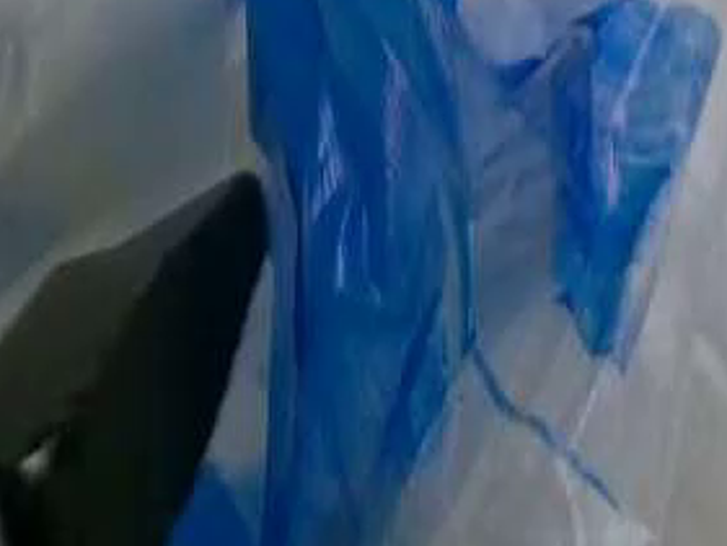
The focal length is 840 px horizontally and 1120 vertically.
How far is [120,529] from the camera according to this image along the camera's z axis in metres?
0.091

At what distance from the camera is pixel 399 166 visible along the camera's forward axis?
0.419 feet

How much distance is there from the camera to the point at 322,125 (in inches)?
4.99

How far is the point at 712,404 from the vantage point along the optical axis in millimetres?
213

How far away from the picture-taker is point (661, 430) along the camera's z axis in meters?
0.214

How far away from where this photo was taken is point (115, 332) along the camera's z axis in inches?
3.57

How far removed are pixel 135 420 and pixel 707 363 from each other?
164 millimetres

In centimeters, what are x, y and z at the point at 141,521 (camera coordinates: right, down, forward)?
(-2.3, 1.9, 9.6)

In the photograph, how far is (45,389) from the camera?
0.282 feet

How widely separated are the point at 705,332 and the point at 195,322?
5.95 inches

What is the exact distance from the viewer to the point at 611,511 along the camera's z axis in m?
0.216

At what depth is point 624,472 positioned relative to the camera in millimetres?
216

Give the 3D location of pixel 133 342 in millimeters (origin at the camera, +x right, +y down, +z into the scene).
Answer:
(-23, 5, 93)

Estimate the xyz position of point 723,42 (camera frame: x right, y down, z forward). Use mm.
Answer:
(92, -44, 202)
